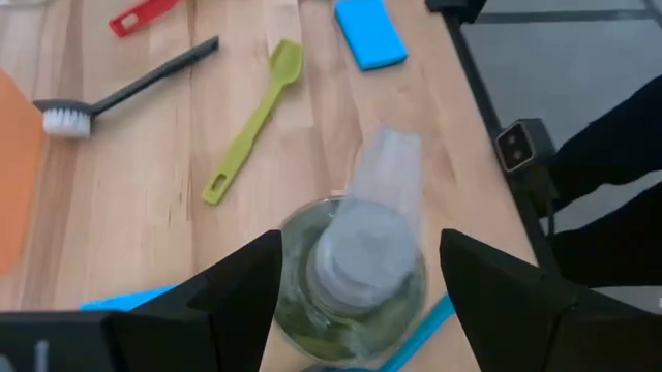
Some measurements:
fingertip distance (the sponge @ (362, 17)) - 39.5 cm
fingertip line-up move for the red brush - 24.4 cm to the left, 11.5 cm up
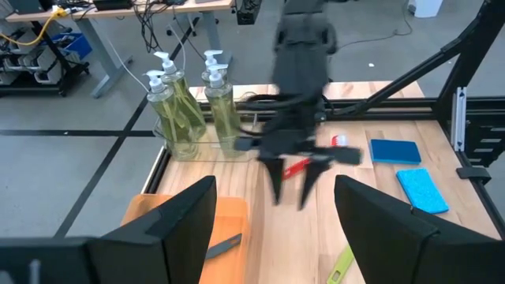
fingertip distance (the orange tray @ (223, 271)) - 44.7 cm
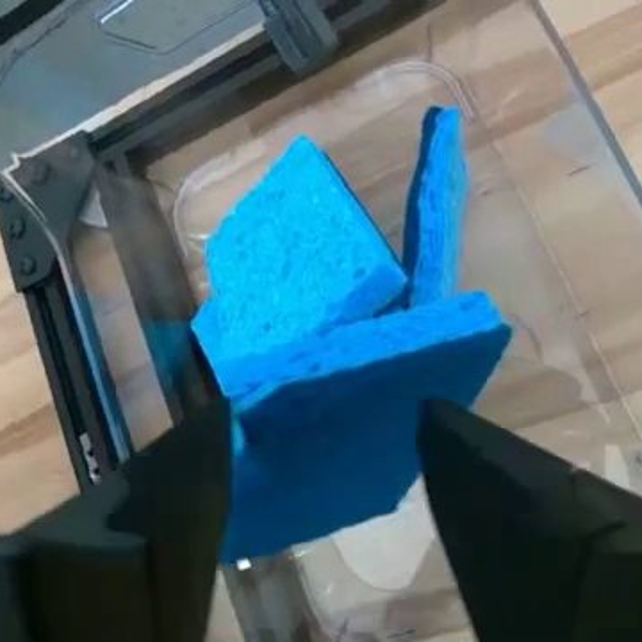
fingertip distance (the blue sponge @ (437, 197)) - 9.8 cm
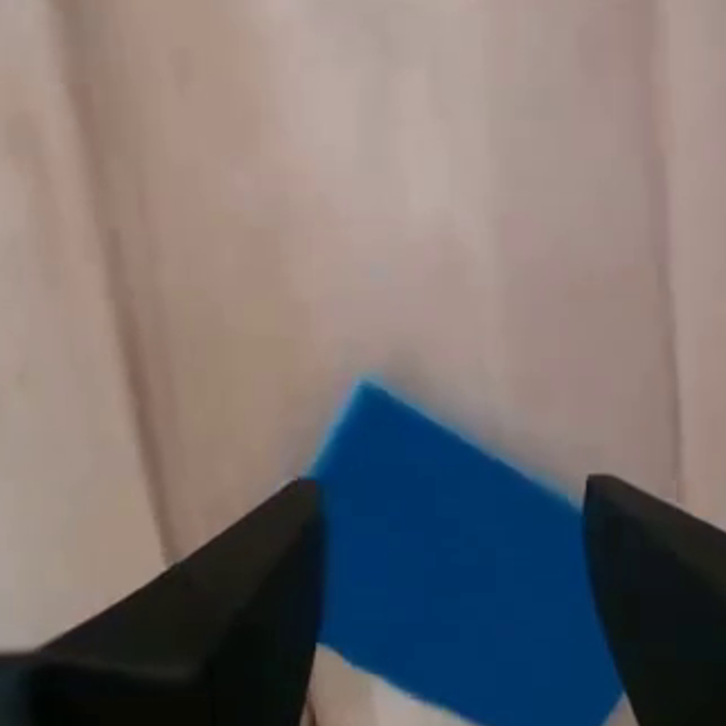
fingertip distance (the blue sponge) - 8.9 cm
